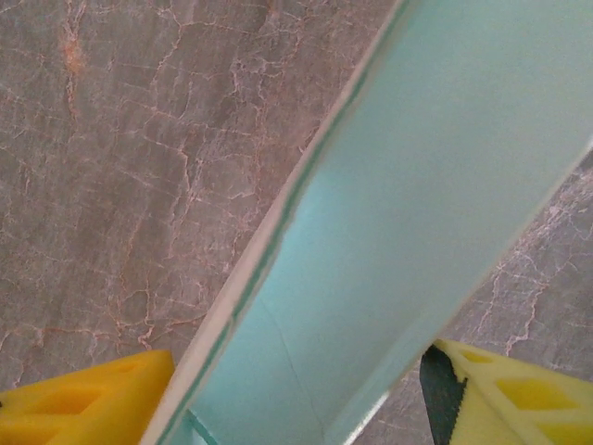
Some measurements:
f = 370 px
1. Could you estimate how far the spot at [195, 64] is from the camera? A rough figure will do. Don't use digits.
Seventeen centimetres.
2. Depth to the spot at [69, 22], please. A rough figure will do. Don't use digits.
Eighteen centimetres.
3. What margin of depth does the spot at [527, 311] have over the spot at [463, 387]? A rough figure will do. Don't use digits.
Nine centimetres.
4. How far is the spot at [164, 158] from where the picture was taken? A rough figure will do. Don't use digits.
Eighteen centimetres.
5. What is the depth value of the spot at [400, 136]? A rough figure will do. Don't use digits.
Seven centimetres.
6. how far away is the spot at [440, 59] from the camera in this shot
A rough figure will do. Don't use digits.
Seven centimetres.
7. Not the pixel distance, the real one: how far is the spot at [400, 136] from the spot at [463, 387]? A rough figure will do. Don't use digits.
Five centimetres.
